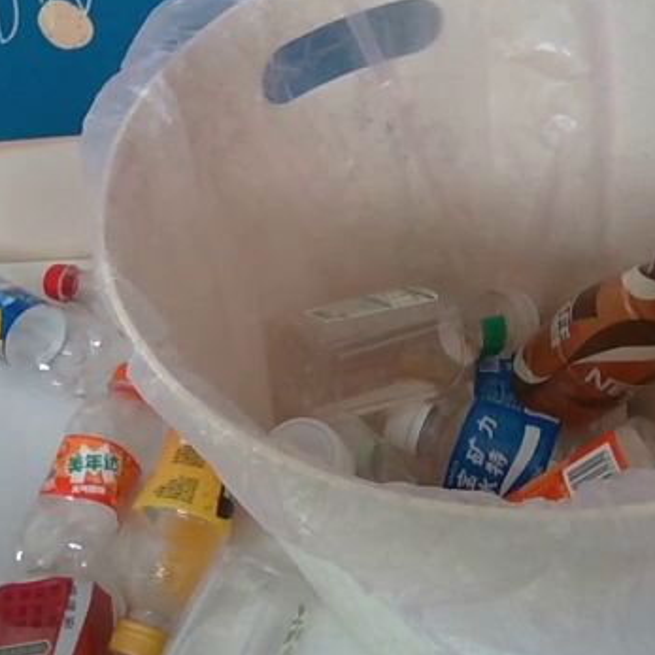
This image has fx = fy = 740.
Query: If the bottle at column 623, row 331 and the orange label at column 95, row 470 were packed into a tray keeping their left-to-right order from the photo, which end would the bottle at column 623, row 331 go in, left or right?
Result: right
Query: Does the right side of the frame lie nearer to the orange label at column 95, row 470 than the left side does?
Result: no
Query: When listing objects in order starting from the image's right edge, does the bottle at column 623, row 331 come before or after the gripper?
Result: before
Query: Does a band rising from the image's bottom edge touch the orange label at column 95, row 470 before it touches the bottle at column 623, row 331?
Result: yes
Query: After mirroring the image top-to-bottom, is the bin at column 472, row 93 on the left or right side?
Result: right
